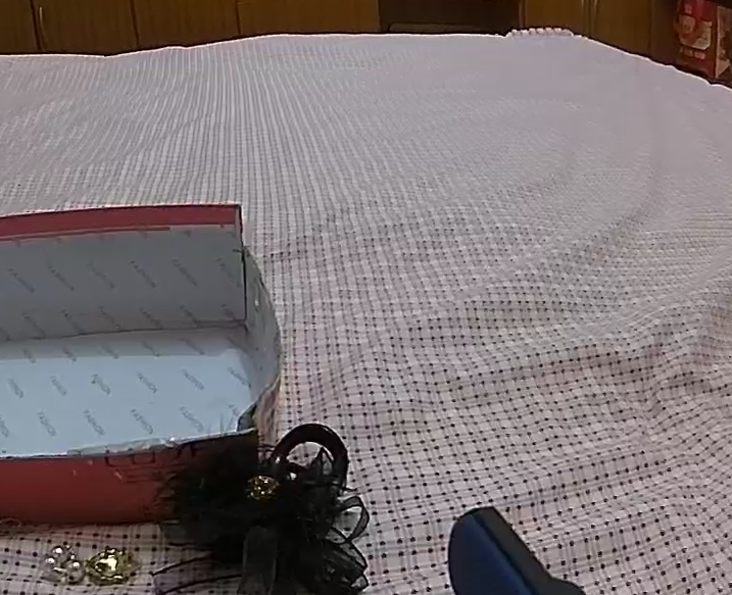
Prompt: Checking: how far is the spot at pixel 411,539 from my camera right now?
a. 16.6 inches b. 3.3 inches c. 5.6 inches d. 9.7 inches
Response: d

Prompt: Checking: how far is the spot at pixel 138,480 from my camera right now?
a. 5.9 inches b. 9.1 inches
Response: b

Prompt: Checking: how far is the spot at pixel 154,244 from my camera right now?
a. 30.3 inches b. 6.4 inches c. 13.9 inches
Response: c

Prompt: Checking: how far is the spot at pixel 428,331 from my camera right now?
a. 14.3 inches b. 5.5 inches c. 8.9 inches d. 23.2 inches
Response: a

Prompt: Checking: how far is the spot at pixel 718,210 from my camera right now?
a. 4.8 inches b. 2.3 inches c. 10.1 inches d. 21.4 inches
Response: d

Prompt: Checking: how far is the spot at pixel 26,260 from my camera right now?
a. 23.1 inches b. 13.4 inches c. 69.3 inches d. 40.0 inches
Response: b

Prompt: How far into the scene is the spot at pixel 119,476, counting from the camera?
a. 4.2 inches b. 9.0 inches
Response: b

